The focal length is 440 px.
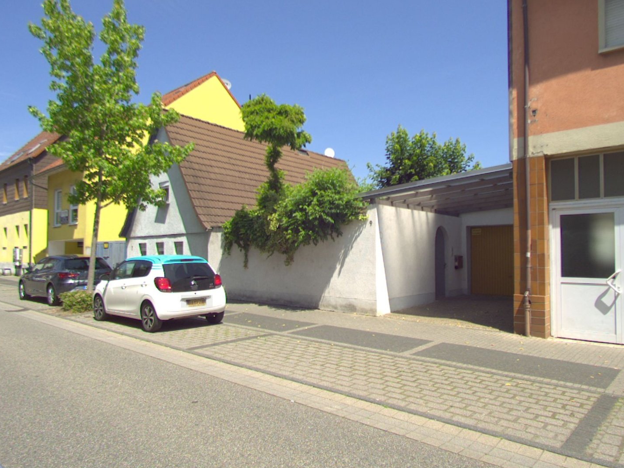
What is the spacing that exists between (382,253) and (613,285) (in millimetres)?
4610

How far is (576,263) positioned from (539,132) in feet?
7.83

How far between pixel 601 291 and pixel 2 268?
35.5m

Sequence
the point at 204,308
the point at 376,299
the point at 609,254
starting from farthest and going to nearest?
the point at 376,299 > the point at 204,308 > the point at 609,254

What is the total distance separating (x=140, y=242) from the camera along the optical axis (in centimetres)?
1834

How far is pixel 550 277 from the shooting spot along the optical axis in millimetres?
7712

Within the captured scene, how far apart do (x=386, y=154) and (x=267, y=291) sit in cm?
697

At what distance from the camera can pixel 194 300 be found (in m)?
8.70

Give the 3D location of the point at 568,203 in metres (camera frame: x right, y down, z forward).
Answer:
(4.60, -0.53, 7.69)

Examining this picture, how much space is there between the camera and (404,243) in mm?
11032

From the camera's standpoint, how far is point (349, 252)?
10729 millimetres

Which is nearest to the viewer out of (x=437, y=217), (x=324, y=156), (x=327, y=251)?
(x=327, y=251)

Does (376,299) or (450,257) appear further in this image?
(450,257)

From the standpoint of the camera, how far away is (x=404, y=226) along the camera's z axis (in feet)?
36.2

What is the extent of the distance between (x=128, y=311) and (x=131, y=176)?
15.4ft

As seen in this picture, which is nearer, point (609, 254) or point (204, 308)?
point (609, 254)

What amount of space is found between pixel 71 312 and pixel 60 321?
1447 mm

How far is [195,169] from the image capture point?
16240mm

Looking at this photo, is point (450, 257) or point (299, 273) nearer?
point (299, 273)

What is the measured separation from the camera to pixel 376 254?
10.2 m

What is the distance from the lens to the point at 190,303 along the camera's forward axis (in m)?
8.67

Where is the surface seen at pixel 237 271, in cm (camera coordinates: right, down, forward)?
(-230, 113, 1372)

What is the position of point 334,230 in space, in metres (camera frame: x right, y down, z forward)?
(0.57, -0.09, 10.90)
